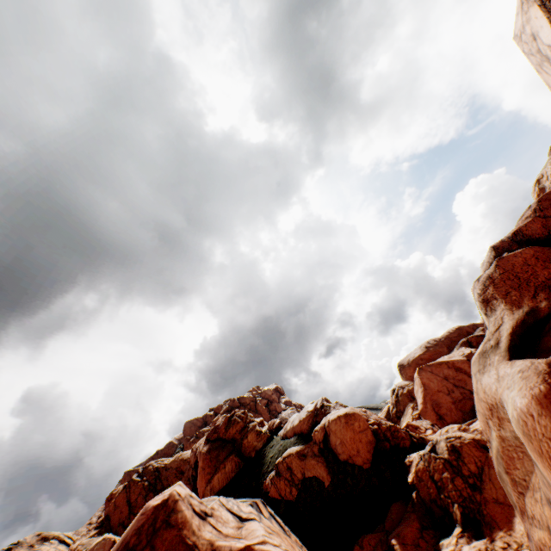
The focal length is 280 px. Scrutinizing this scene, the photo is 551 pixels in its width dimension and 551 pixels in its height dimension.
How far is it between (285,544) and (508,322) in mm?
12143

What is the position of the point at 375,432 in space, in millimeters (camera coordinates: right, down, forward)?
(10239, 16040, 28125)

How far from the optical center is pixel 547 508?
6020 millimetres

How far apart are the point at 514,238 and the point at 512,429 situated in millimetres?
9097

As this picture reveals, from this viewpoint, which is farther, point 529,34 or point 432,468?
point 432,468

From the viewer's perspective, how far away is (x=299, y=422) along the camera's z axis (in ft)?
113

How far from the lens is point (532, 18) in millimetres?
6199

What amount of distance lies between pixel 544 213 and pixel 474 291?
4.83 metres

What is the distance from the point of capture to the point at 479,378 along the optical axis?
867cm

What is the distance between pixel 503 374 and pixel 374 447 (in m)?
24.2

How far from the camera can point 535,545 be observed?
667 cm

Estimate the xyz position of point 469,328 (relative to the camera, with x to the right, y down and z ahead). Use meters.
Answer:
(48.45, 13.21, 68.75)

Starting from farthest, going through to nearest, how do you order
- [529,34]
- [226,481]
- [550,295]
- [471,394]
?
[471,394] > [226,481] > [550,295] > [529,34]

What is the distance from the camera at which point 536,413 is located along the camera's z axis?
5.09m

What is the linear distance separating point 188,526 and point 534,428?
11089 mm

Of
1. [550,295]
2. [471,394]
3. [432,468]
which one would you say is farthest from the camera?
[471,394]

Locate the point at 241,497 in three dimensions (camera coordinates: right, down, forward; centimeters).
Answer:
(-424, 2766, 3438)

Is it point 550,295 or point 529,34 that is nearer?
point 529,34

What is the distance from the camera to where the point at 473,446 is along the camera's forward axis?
800 inches

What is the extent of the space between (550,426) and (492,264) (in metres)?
8.83

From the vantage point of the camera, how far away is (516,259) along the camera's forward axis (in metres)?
11.1

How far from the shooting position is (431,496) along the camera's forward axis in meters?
20.2

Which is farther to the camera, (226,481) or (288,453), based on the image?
(226,481)
